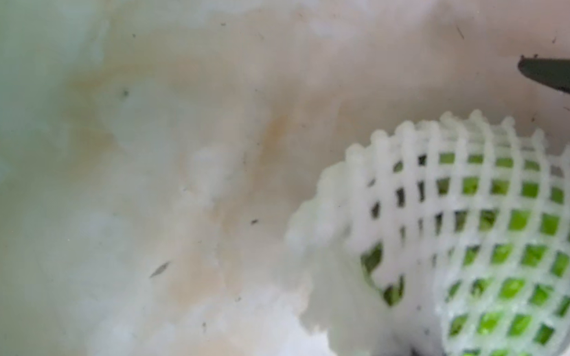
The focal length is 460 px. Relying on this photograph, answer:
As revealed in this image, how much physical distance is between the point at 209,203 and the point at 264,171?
21 mm

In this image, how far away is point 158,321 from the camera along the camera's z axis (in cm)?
18.8

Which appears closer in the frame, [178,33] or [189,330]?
[178,33]

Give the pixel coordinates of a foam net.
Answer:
(452,182)

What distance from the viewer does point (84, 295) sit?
0.187 metres

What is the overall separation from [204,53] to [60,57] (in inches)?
1.71

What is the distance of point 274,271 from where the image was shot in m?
0.182

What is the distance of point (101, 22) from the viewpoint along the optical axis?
0.165m

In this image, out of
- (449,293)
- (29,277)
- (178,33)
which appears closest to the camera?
(449,293)

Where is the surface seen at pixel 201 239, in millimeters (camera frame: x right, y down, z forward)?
(-26, 19, 180)

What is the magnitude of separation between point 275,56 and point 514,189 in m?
0.092

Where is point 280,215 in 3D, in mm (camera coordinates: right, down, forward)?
(0, 12, 177)

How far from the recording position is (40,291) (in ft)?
0.614

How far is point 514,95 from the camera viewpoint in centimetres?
16.1

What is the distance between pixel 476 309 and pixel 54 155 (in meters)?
0.141

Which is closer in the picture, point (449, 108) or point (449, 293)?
point (449, 293)

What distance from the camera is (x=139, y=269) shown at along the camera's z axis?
0.603 ft

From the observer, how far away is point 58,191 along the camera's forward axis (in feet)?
0.586
